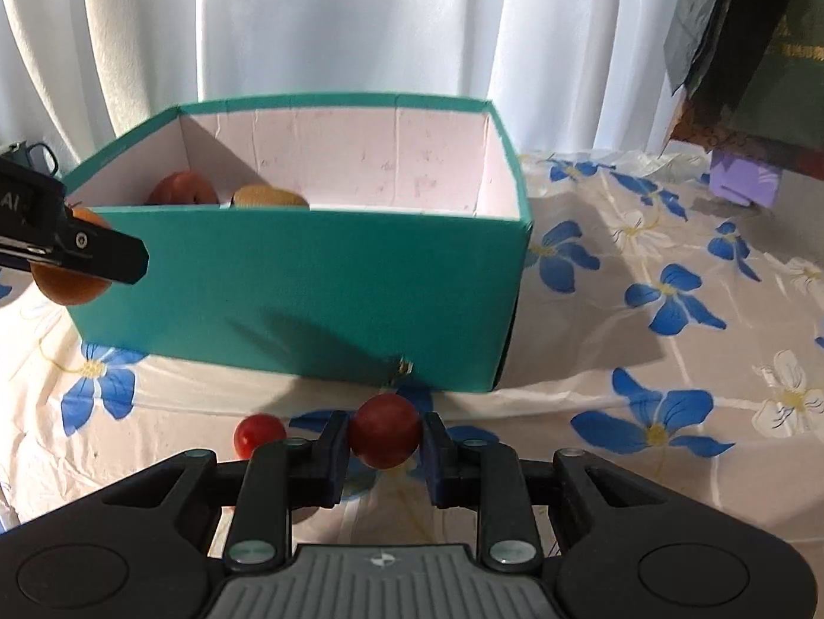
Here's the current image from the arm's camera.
Q1. The red fruit @ column 385, row 429 is staying where it is; to get the teal box @ column 402, row 266 there, must it go farther from the camera or closer to it?
A1. closer

Q2. Does the red fruit @ column 385, row 429 stay within the width that fits between gripper fingers opened to 9 millimeters?
A2. no

Q3. Which vertical direction in the frame gets the teal box @ column 402, row 266 over to the red fruit @ column 385, row 429?
A3. down

